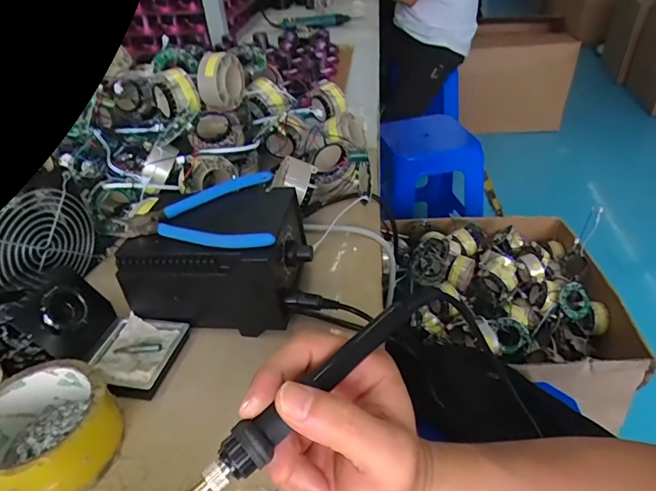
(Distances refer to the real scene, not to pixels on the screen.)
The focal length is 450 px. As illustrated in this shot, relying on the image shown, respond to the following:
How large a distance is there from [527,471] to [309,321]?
7.98 inches

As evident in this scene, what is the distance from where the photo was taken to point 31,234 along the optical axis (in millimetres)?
414

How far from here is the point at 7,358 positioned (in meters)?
0.395

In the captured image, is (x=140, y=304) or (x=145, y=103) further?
(x=145, y=103)

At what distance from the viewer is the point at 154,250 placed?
36.4 cm

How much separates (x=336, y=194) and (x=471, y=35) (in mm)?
1705

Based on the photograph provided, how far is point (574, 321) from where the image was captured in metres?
0.868

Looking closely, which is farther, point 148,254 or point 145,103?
point 145,103

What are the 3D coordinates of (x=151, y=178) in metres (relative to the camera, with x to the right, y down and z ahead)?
(-0.209, -0.079, 0.528)

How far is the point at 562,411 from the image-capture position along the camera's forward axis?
557 mm

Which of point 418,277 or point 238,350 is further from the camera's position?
point 418,277

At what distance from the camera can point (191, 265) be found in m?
0.357

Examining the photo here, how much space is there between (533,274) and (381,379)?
784 mm

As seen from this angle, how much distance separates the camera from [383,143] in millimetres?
1374

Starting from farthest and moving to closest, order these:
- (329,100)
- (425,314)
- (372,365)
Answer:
(425,314) → (329,100) → (372,365)

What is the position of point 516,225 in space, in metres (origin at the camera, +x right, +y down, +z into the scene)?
(0.443, -0.048, 1.048)

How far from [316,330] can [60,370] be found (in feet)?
0.655

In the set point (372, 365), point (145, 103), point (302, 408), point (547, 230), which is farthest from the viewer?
point (547, 230)

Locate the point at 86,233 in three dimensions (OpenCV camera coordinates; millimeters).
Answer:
(-256, -12, 472)

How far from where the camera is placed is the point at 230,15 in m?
1.500

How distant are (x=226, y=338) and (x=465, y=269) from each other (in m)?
0.597

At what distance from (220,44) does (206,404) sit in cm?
98.6

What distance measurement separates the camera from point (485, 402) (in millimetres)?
552
